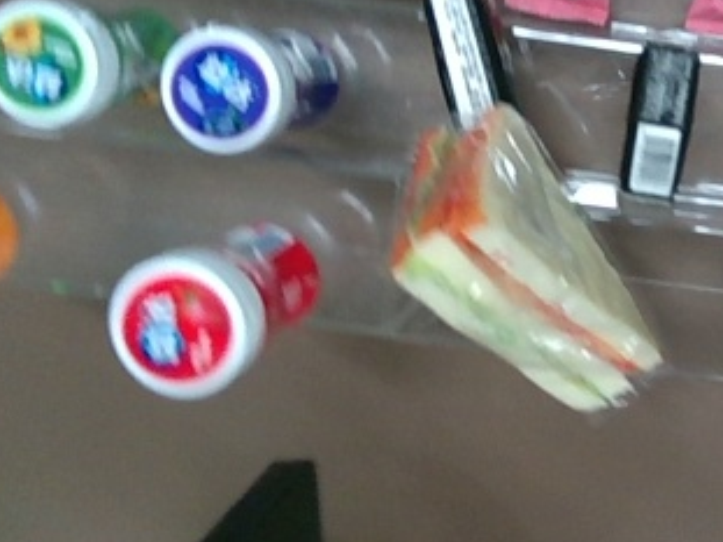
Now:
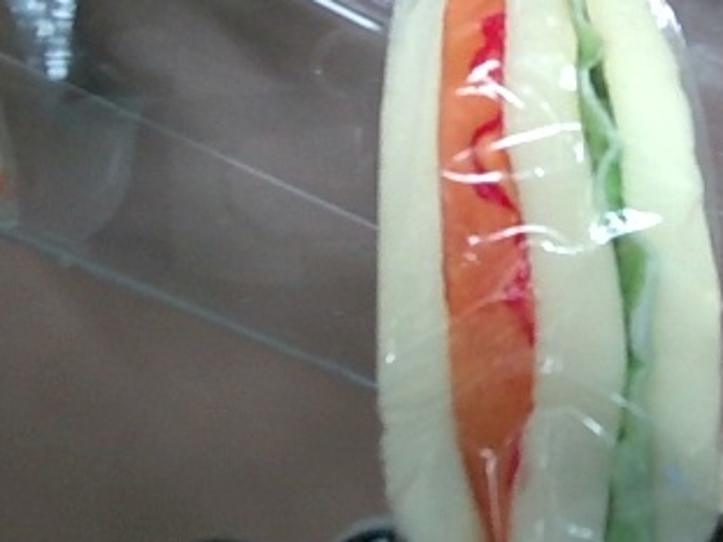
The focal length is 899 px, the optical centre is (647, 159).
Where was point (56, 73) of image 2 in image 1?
hidden
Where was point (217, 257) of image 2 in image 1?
[684, 337]
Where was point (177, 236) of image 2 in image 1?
[660, 332]
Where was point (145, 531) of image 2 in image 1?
[692, 493]
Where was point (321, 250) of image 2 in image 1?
out of view
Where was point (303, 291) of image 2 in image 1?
out of view
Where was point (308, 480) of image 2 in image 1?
out of view
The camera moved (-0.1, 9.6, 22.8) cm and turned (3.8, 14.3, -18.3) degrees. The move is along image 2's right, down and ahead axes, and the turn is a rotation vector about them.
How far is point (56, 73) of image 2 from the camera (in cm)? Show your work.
In image 1: hidden, so can't triangulate
Estimated depth ≈ 31.4 cm
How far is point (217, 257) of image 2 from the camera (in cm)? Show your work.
In image 1: (684, 337)
Lens distortion: small
Without the rotation = (684, 337) rotated by (-3.8, -14.3, 18.3) degrees = (388, 371)
Shift in x = 388 - 217 = 171 px
Pixels from centre = 388 - 647 = -259 px
Depth = (focal length · move right - pixels from centre · move ahead) / shift = (899 · (-0.1) - (-259) · 22.8) / 171 = (-89.9 - (-5905.2)) / 171 = 5815.3 / 171 = 34.0 cm
